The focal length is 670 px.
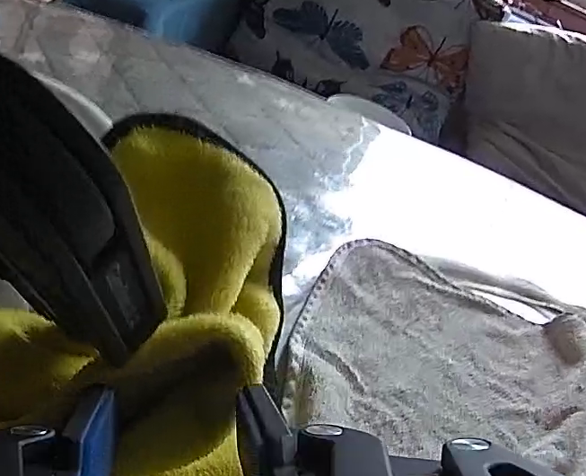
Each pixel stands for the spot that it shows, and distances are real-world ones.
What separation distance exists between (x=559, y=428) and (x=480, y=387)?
4.5 centimetres

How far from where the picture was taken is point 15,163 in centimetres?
10.9

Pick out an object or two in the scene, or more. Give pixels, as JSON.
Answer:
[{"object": "yellow cloth", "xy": [179, 475]}]

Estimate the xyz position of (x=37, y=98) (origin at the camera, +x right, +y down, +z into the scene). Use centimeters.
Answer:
(-4.2, -2.4, 10.5)

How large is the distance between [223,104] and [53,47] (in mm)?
155

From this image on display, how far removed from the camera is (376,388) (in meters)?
0.288

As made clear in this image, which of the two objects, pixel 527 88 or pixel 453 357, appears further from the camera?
pixel 527 88

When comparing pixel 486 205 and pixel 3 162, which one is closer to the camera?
pixel 3 162

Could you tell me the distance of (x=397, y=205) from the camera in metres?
0.458

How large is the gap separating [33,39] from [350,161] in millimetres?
285

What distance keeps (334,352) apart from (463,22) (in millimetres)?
1489

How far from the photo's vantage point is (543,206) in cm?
56.5

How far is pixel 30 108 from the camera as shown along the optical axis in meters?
0.106

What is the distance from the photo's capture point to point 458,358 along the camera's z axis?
1.077ft

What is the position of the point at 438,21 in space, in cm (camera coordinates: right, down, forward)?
(37.7, -53.6, 160.1)

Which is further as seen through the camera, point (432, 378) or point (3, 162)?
point (432, 378)

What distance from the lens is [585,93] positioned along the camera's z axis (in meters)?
1.575

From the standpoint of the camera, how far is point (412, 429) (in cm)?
27.2
